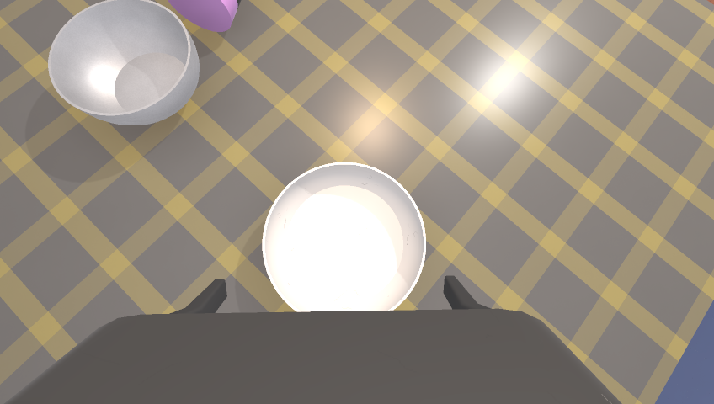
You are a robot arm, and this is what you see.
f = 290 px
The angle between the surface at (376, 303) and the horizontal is 55°.
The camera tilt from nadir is 13°.
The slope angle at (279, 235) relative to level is 53°.
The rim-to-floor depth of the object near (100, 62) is 0.032 meters.
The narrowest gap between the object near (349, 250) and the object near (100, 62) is 0.092 meters.
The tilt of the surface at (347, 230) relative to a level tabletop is 0°.
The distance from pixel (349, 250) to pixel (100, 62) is 0.224 meters.
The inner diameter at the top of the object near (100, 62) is 0.084 meters.
